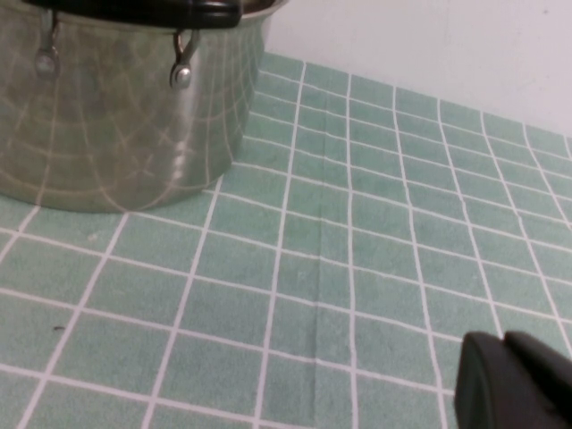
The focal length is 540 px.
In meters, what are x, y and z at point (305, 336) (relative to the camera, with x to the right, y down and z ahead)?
(0.012, 0.060, 0.296)

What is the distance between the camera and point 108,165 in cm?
29.8

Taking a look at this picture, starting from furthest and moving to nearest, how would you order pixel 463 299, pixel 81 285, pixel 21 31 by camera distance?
pixel 463 299
pixel 81 285
pixel 21 31

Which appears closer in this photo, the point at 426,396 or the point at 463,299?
the point at 426,396

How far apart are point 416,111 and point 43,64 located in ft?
1.26

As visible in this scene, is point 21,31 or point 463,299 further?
point 463,299

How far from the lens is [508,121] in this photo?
0.58 meters

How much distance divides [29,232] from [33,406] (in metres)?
0.10

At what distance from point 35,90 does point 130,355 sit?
0.436 ft

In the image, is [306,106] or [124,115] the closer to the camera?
[124,115]

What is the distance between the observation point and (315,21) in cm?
53.5

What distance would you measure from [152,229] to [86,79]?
100mm

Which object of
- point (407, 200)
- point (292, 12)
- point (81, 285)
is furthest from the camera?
point (292, 12)

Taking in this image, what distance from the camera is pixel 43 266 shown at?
283 mm

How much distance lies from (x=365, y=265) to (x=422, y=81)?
0.29 meters

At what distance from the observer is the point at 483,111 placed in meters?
0.58

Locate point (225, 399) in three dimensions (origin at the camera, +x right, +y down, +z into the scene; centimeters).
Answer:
(-2.7, 8.1, 25.6)

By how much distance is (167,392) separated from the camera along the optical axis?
0.25m

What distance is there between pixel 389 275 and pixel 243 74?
0.16 meters

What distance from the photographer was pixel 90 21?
0.23 meters

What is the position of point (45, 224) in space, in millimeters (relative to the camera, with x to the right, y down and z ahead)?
(-133, -1, 304)

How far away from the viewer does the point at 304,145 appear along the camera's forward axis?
441 mm

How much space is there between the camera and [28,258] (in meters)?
0.28
